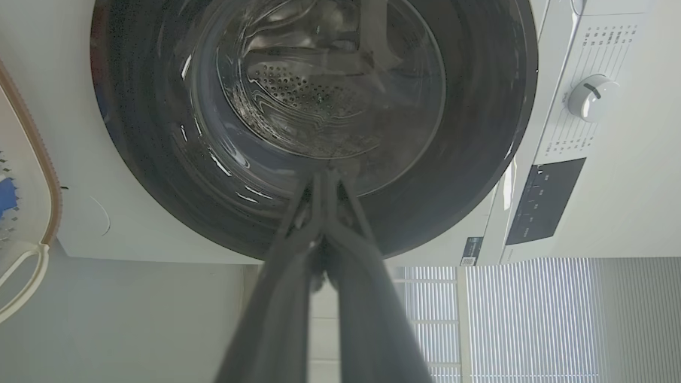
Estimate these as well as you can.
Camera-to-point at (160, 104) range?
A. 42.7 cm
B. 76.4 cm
A
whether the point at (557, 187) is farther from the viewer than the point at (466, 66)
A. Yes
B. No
A
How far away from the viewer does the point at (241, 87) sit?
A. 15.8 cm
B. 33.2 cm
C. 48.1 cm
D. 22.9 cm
C
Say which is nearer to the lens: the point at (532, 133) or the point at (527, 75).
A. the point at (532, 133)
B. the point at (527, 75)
B
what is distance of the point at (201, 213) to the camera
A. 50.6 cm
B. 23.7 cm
A
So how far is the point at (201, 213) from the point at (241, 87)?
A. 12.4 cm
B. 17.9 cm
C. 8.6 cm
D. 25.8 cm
B
